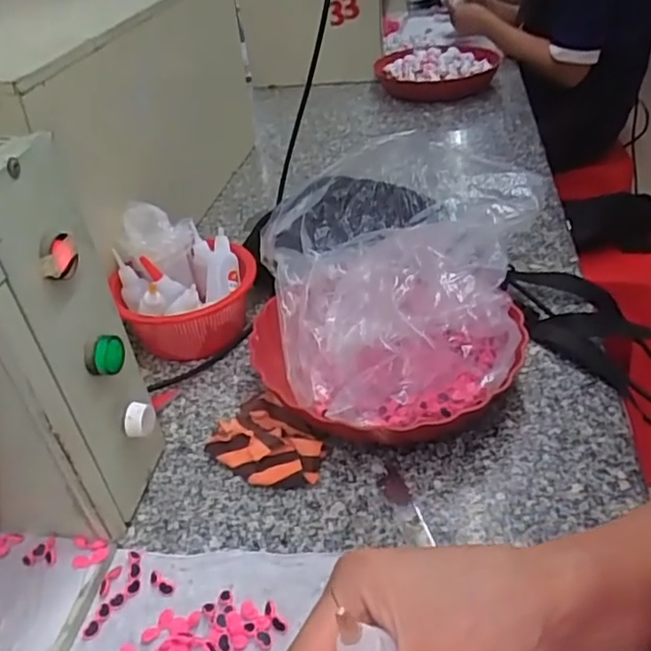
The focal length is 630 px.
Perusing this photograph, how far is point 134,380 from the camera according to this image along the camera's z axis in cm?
47.3

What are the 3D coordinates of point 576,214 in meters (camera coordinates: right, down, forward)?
(0.464, -0.206, 1.166)

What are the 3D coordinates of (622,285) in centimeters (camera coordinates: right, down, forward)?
(53.9, -7.3, 114.4)

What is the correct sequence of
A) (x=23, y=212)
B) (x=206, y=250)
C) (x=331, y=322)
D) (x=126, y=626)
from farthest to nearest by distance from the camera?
(x=206, y=250), (x=331, y=322), (x=126, y=626), (x=23, y=212)

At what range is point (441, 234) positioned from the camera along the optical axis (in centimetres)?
57.8

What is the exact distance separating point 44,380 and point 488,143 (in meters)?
0.846

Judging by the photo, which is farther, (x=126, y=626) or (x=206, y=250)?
(x=206, y=250)

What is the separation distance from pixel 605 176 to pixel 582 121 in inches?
8.38

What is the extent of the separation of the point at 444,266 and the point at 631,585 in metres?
0.313

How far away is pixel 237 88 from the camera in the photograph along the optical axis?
1.168 meters

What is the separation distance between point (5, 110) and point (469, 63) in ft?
3.213

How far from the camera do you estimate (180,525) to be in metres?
0.489

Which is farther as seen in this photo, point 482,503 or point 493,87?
point 493,87

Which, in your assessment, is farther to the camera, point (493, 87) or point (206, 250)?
point (493, 87)

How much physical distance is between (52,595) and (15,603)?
0.97 inches

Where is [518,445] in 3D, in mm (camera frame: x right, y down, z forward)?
(160, 100, 521)

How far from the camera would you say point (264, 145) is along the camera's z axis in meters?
1.121

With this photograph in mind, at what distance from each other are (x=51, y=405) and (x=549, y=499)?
1.176 feet

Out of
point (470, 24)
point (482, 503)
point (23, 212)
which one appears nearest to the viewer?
point (23, 212)

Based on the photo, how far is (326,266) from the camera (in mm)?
666

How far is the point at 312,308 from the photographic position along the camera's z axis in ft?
2.054

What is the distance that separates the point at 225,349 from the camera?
669 mm

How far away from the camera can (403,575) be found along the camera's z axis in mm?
234
